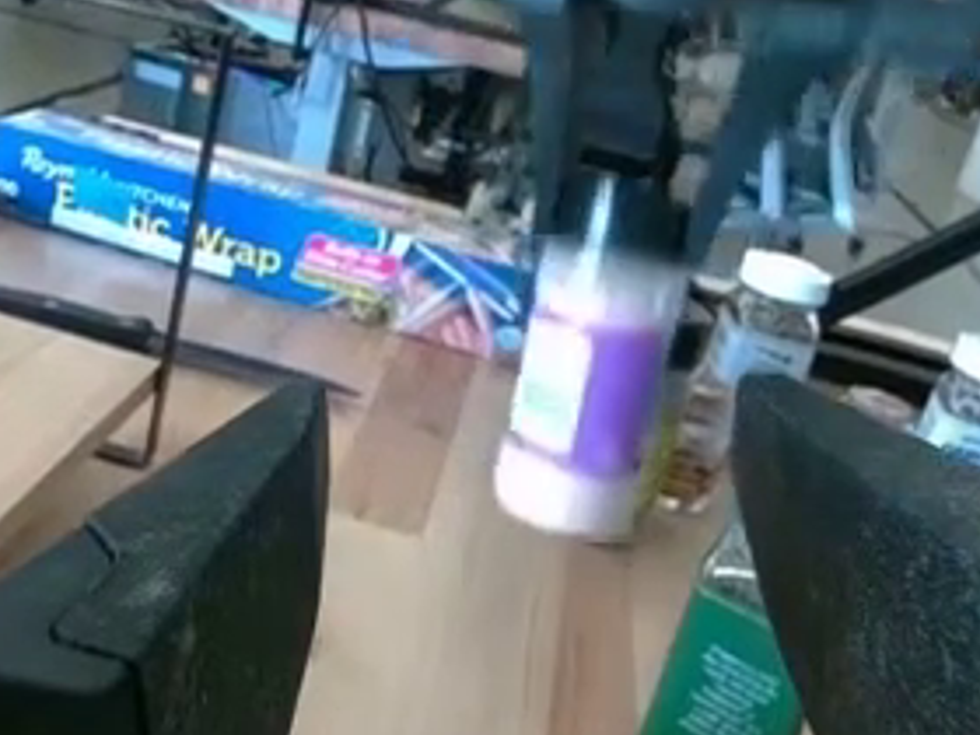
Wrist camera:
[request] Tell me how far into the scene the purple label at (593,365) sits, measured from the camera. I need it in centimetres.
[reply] 34.3 centimetres
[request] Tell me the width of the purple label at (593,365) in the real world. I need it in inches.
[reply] 1.8 inches
